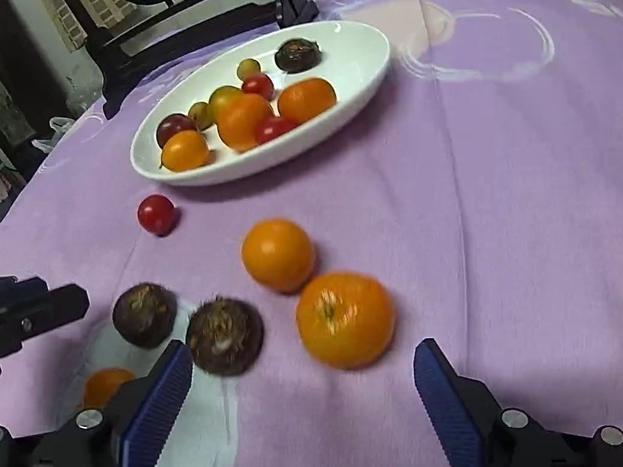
(1) Would the smooth orange fruit at column 343, row 312 make it through a 20 mm-wide passage?
Solution: no
(2) How far off is the purple cloth from whoever took this picture?
Solution: 162 mm
